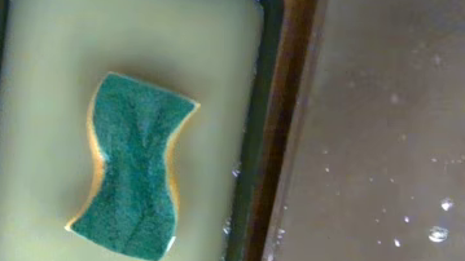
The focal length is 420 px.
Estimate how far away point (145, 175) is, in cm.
28.3
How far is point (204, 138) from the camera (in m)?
0.31
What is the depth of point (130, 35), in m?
0.30
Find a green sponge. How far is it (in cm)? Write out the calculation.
Pixel: (137, 113)
Edge pixels: (116, 251), (148, 84)
Apparent span = √((148 - 116)² + (251 - 84)²) = 170 px
Real span ≈ 11.4 cm
Depth = focal length · real span / apparent span = 420 · 11.4 / 170 = 28.2 cm
